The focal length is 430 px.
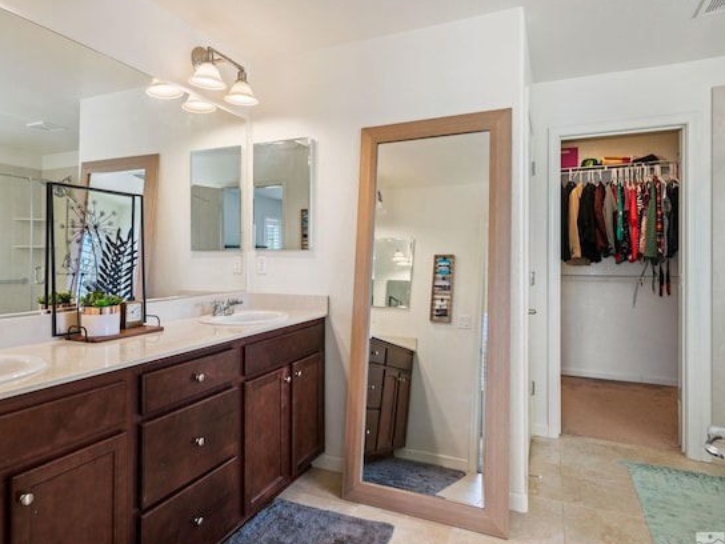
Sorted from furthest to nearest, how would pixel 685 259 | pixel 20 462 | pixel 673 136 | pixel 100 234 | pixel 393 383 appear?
1. pixel 673 136
2. pixel 685 259
3. pixel 393 383
4. pixel 100 234
5. pixel 20 462

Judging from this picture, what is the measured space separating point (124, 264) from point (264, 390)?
2.92ft

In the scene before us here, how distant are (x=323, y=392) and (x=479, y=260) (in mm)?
1195

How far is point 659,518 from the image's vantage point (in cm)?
214

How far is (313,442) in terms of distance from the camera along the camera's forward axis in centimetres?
249

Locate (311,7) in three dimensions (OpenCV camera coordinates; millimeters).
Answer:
(-261, -1337, 2179)

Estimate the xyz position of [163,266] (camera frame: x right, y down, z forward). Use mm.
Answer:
(-1041, -31, 2233)

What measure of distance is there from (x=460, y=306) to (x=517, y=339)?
320 mm

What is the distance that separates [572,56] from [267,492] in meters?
3.06

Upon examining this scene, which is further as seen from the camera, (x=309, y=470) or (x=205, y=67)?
(x=309, y=470)

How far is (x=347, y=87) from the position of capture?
2.56 m

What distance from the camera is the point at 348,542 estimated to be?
74.4 inches

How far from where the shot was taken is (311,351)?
2.46m

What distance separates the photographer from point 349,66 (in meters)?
2.55

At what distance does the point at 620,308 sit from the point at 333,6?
4149 millimetres

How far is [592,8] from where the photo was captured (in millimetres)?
2221

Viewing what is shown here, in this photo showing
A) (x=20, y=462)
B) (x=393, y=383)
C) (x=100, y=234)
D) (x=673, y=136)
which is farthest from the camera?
(x=673, y=136)

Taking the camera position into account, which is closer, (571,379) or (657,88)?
(657,88)

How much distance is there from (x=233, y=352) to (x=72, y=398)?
693 mm

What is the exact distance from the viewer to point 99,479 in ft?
4.22

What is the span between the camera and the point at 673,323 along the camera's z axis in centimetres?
448

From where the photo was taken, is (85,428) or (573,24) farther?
(573,24)

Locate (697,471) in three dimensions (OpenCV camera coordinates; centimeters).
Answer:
(199, 119, 265)
